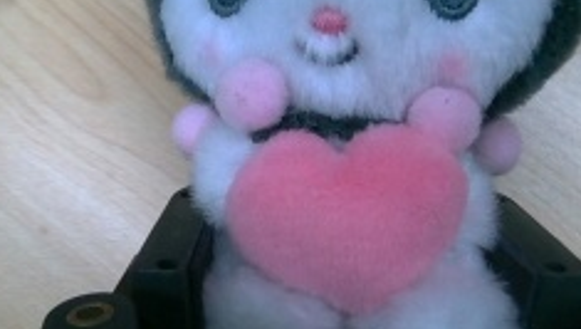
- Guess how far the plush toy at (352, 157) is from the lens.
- Around 0.08 m
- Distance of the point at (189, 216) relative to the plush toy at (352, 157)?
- Around 0.03 m
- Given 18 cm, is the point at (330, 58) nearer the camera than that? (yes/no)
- Yes
